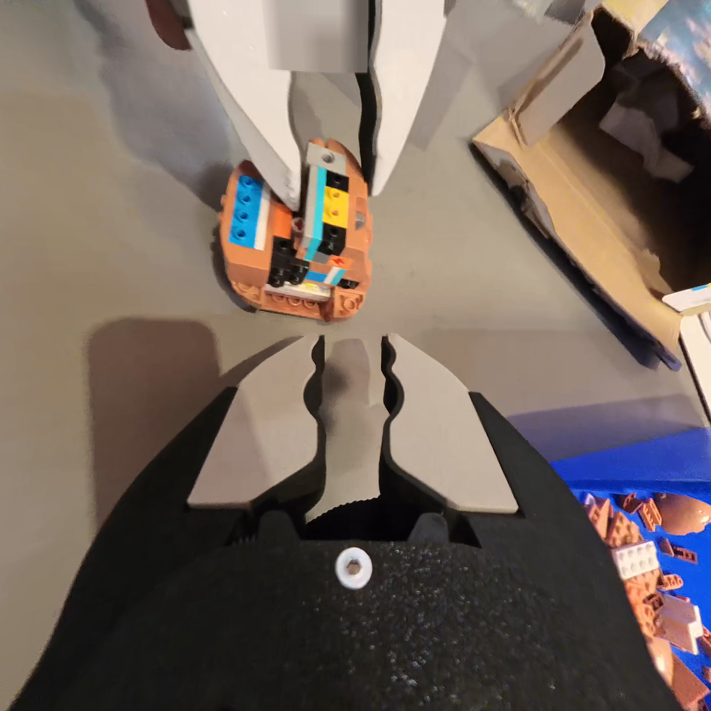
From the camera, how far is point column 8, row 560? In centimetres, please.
10.2 cm
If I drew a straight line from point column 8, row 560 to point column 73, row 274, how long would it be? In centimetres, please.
10.7 cm
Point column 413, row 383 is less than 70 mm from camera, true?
nope
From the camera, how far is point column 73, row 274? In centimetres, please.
12.7 cm
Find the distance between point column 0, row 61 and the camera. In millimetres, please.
135 mm
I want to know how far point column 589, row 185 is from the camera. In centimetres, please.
29.2 cm
